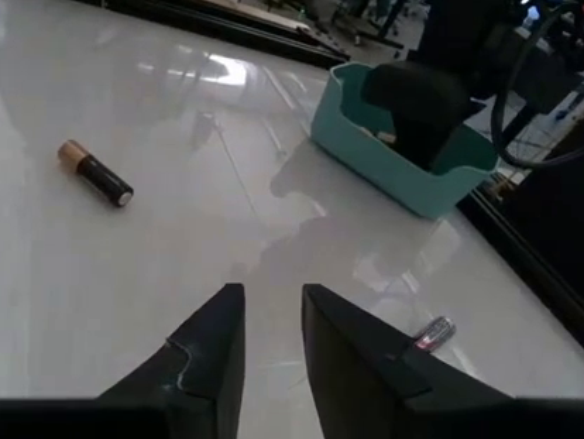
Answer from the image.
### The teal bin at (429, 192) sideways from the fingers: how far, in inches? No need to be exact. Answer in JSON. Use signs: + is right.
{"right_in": 6}

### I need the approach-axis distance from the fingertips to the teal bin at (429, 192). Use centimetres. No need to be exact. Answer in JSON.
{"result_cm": 25}

